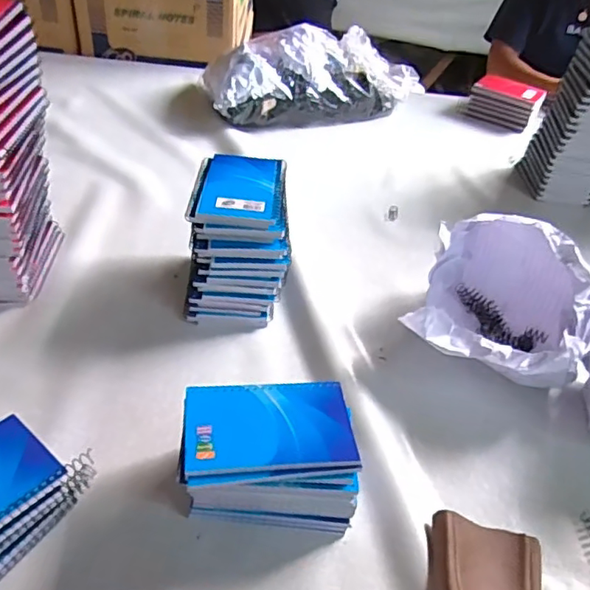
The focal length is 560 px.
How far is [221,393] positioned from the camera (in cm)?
45.5

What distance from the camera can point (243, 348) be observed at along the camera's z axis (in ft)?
2.018

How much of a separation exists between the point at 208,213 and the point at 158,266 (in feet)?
0.600

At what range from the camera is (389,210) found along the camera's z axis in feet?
2.865

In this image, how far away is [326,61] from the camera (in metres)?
1.102

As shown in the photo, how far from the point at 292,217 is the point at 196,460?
452 millimetres

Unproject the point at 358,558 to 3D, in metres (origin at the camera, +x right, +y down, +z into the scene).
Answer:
(0.052, 0.213, 0.449)

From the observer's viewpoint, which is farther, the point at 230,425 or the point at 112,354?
the point at 112,354

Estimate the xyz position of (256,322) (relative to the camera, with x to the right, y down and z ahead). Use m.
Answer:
(-0.045, 0.032, 0.638)

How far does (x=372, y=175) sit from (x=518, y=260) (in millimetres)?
345

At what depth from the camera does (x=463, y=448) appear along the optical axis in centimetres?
54.8

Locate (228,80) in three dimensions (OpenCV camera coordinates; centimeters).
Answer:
(-12.1, -38.8, 100.6)

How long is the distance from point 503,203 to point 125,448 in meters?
0.728

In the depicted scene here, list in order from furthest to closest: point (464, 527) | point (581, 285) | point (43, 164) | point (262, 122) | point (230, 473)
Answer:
point (262, 122) → point (43, 164) → point (581, 285) → point (464, 527) → point (230, 473)

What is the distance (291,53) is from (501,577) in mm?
932

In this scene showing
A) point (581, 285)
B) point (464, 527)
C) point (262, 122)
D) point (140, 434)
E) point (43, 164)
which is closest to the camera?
point (464, 527)

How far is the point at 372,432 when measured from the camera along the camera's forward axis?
530 millimetres

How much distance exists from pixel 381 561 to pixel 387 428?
126mm

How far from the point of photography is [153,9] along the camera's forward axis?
47.15 inches

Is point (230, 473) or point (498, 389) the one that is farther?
point (498, 389)

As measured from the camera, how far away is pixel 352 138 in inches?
43.24

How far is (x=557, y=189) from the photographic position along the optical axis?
932 mm

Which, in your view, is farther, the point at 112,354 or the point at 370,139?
the point at 370,139
